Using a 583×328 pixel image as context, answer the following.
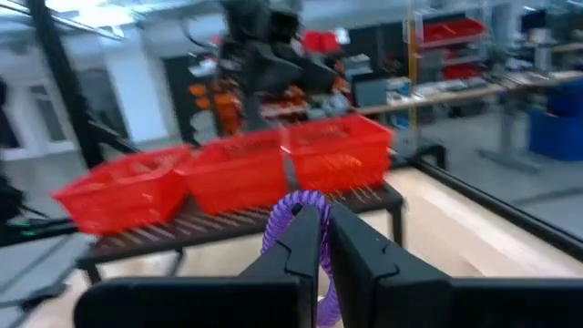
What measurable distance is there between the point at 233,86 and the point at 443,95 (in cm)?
234.3

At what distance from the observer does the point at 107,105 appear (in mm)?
4435

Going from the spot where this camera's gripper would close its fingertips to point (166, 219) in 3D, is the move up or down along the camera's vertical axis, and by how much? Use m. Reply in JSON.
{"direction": "down", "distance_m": 0.040}

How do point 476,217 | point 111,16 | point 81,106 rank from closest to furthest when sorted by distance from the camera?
point 476,217 → point 81,106 → point 111,16

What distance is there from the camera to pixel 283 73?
34.5cm

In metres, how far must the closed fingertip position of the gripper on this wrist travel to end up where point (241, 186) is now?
0.205

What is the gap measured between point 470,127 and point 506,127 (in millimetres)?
1318

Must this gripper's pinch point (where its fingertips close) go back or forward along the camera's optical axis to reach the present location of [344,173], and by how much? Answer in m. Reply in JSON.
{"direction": "forward", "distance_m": 0.202}

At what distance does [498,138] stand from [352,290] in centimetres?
390.3

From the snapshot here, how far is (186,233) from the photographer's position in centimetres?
28.9

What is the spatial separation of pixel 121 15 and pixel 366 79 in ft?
12.424

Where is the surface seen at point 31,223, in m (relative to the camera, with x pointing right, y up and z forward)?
(-0.623, -0.139, 0.690)

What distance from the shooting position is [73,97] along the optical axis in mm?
589

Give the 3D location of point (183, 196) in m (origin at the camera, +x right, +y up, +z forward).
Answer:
(-0.138, -0.039, 0.369)

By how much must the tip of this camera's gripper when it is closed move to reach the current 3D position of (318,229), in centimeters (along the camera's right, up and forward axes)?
(-0.3, 0.1, -2.6)

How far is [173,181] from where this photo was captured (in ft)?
1.102

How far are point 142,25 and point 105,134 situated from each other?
4301mm

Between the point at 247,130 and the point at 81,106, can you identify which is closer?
the point at 247,130

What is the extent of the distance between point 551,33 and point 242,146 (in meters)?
4.868

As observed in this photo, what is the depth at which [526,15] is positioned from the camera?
3690mm

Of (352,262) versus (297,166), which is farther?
(297,166)

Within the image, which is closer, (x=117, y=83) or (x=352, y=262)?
(x=352, y=262)

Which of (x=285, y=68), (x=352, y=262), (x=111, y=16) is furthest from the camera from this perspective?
(x=111, y=16)

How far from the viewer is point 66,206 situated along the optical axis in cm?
29.4

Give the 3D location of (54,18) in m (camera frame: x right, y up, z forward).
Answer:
(-0.462, 0.284, 0.560)

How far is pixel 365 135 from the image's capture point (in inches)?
15.15

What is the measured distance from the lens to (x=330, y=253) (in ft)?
0.313
